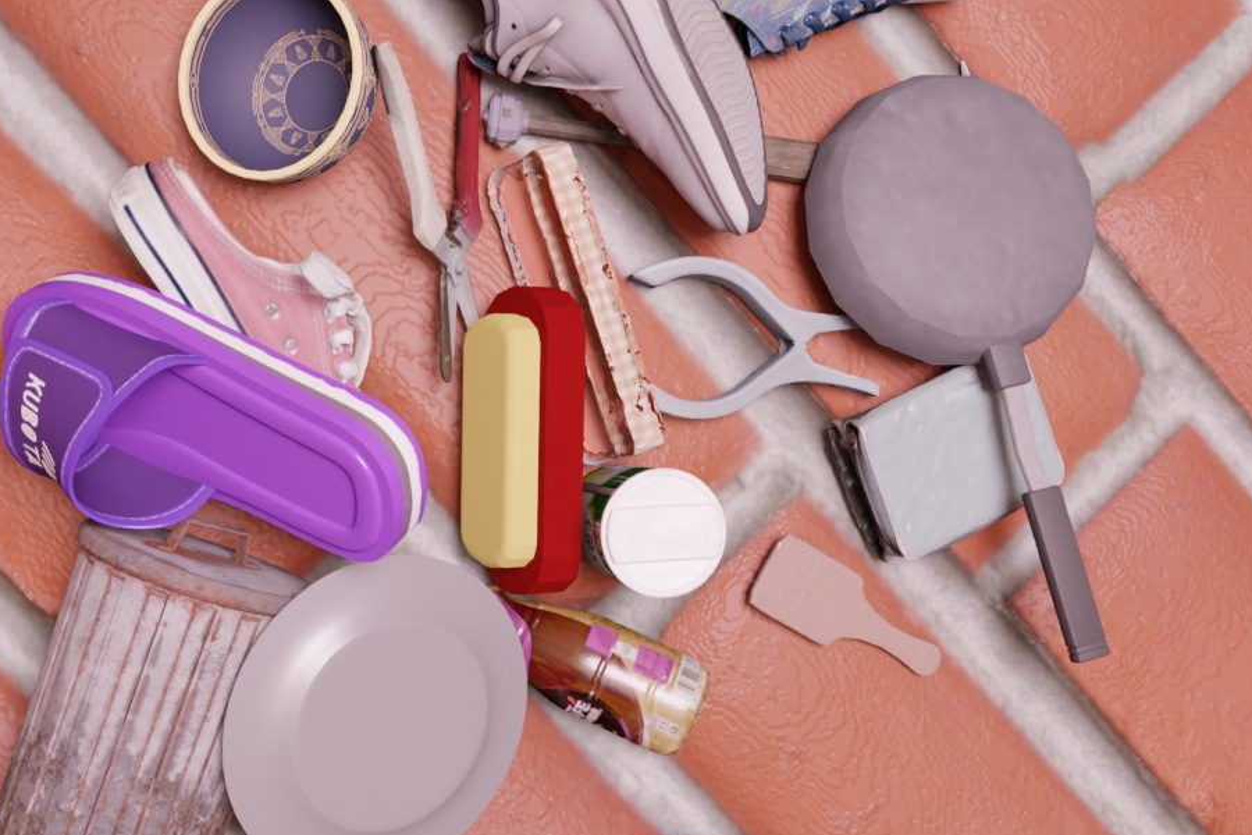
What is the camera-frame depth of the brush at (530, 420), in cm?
71.7
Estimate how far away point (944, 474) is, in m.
0.752
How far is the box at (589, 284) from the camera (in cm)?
73.8
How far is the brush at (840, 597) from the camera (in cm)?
79.2
